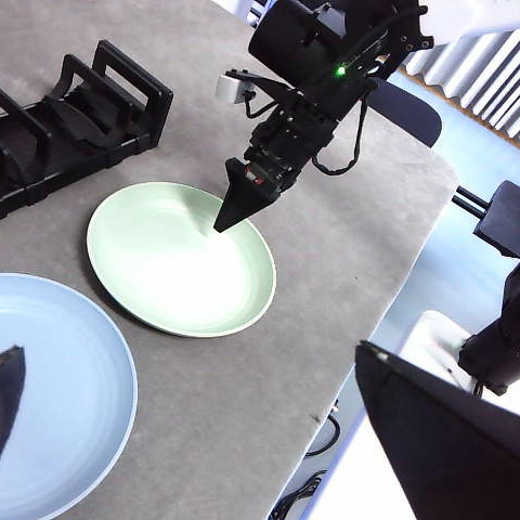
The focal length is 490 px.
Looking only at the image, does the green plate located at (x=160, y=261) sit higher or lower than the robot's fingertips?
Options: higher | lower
higher
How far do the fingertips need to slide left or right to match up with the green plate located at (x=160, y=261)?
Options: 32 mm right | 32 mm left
32 mm left
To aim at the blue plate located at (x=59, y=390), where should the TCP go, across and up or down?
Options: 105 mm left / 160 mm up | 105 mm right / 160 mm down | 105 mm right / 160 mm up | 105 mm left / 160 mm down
105 mm left / 160 mm down
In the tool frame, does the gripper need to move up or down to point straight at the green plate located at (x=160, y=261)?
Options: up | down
down
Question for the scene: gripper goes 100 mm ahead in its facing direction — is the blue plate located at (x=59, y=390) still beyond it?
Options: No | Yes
Yes
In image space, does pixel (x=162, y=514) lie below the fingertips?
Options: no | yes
yes
